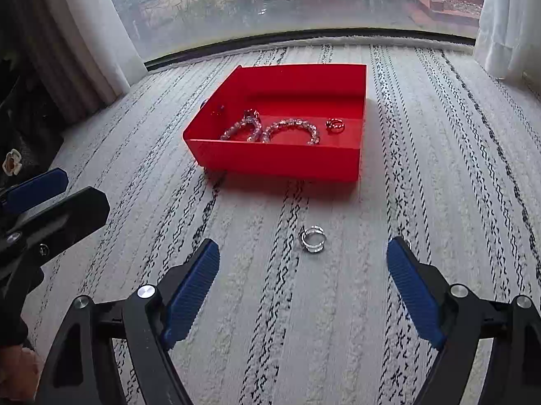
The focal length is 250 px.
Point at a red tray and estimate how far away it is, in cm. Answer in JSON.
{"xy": [315, 93], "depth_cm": 38.3}
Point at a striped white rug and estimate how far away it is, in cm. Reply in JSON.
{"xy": [503, 188], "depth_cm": 22.7}
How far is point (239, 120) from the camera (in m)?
0.374
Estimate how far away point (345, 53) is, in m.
0.487
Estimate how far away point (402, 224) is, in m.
0.227
